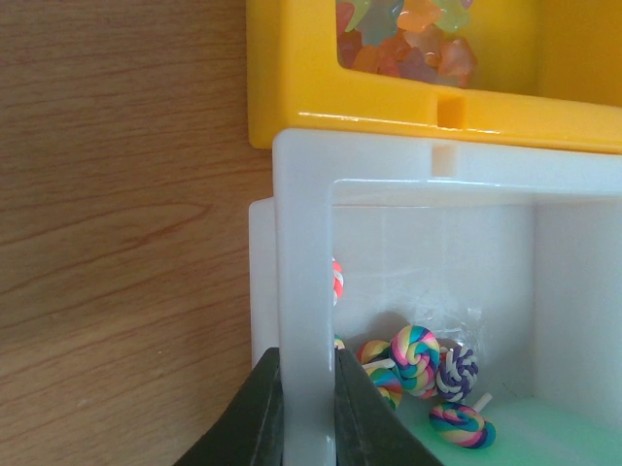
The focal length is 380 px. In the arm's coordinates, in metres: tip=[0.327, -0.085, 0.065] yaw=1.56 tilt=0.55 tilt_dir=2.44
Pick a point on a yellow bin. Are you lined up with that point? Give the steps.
Yellow bin: pixel (547, 86)
Going straight down, the gripper lands at: (310, 371)
Gap right in the image: about 0.138 m
Gap up in the image: about 0.103 m
Image right, in the arm's axes = (cos(yaw), sin(yaw)) = (cos(1.56), sin(1.56)) = (0.011, 1.000)
Image up, in the arm's axes = (-sin(yaw), cos(yaw)) = (-1.000, 0.011)
Move = gap right * image right + gap up * image up = 0.138 * (0.011, 1.000) + 0.103 * (-1.000, 0.011) = (-0.101, 0.139) m
Goal = tip + move = (0.327, -0.085) + (-0.101, 0.139) = (0.226, 0.054) m
Distance to move = sqrt((-0.101)^2 + 0.139^2) = 0.172 m
Lined up (within 0.02 m)? 0.172 >= 0.02, so no
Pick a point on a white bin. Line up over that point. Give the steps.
White bin: pixel (487, 245)
Going straight down, the gripper lands at: (310, 371)
Gap right in the image: about 0.107 m
Gap up in the image: about 0.028 m
Image right, in the arm's axes = (cos(yaw), sin(yaw)) = (cos(1.56), sin(1.56)) = (0.011, 1.000)
Image up, in the arm's axes = (-sin(yaw), cos(yaw)) = (-1.000, 0.011)
Move = gap right * image right + gap up * image up = 0.107 * (0.011, 1.000) + 0.028 * (-1.000, 0.011) = (-0.027, 0.107) m
Goal = tip + move = (0.327, -0.085) + (-0.027, 0.107) = (0.300, 0.022) m
Distance to move = sqrt((-0.027)^2 + 0.107^2) = 0.110 m
Already lined up (within 0.02 m)? 0.110 >= 0.02, so no
